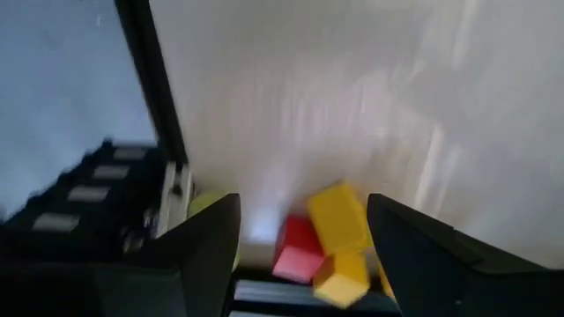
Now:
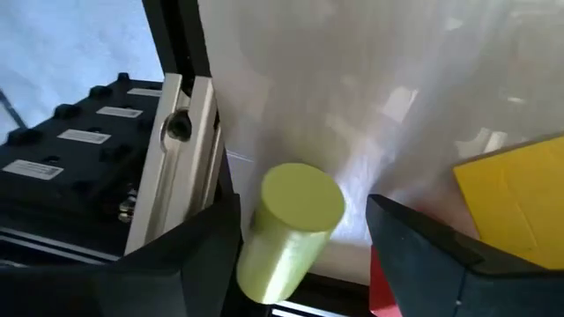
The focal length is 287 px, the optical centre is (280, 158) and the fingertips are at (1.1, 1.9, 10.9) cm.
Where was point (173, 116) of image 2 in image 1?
[173, 187]
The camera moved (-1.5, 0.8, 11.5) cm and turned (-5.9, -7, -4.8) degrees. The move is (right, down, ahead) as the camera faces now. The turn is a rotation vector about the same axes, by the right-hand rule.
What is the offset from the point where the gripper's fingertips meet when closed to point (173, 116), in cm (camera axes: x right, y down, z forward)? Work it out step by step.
In image 1: (173, 187)
Lens distortion: small
With the camera's turn undone = (173, 187) rotated by (5.9, 7, 4.8) degrees = (211, 150)
Parallax in x = 211 - 173 = 38 px
Pixels from centre = 211 - 280 = -69 px
Depth = (focal length · move right - pixels from centre · move ahead) / parallax = (287 · (-1.5) - (-69) · 11.5) / 38 = (-430.5 - (-793.5)) / 38 = 363 / 38 = 9.6 cm
Right of the camera = (x - centre x) · depth / focal length = (173 - 280) · 9.6 / 287 = -3.6 cm
Down from the camera = (y - centre y) · depth / focal length = (116 - 158) · 9.6 / 287 = -1.4 cm
From the fingertips = (right, down, depth) - fingertips = (-3.6, -1.4, 9.6) - (1.1, 1.9, 10.9) = (-4.7, -3.3, -1.3) cm
If I closed now, would that point be between the fingertips? no
